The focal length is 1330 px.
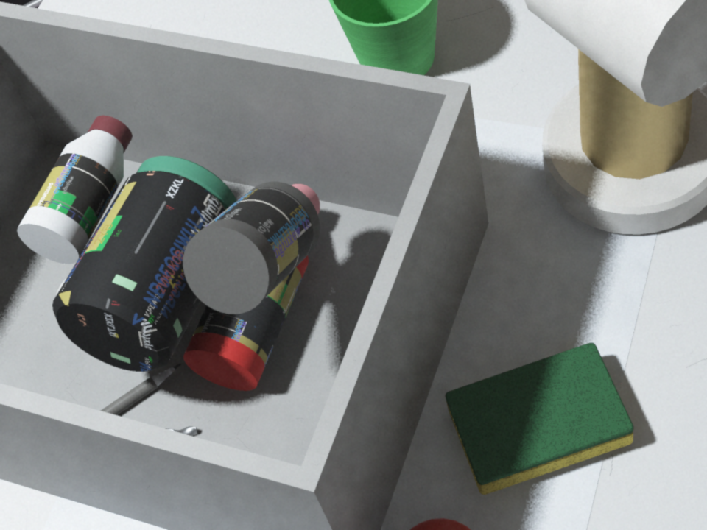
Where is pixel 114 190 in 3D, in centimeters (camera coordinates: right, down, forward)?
(-17.0, -5.3, 95.0)

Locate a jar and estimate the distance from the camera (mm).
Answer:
(141, 266), 892 mm

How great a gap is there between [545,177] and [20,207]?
432mm

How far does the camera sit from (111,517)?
0.947 meters

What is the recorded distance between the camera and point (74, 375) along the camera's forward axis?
3.317 feet

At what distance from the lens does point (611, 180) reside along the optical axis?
988 millimetres

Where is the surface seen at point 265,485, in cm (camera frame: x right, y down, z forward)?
(-5.1, 12.7, 76.9)

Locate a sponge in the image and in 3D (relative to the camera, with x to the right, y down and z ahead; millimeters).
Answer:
[539,418], at (127, 105, 909)

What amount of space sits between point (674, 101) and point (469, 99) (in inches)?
5.33

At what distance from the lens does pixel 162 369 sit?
3.285 ft

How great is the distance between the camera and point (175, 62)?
962 millimetres

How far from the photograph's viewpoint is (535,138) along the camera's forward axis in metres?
1.063

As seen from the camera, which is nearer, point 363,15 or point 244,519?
point 244,519

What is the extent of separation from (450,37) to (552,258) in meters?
0.238

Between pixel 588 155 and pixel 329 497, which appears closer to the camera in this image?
pixel 329 497

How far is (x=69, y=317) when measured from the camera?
905 mm

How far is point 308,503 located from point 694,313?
1.139ft

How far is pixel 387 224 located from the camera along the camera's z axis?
1038 mm

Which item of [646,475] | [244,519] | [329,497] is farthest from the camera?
[646,475]
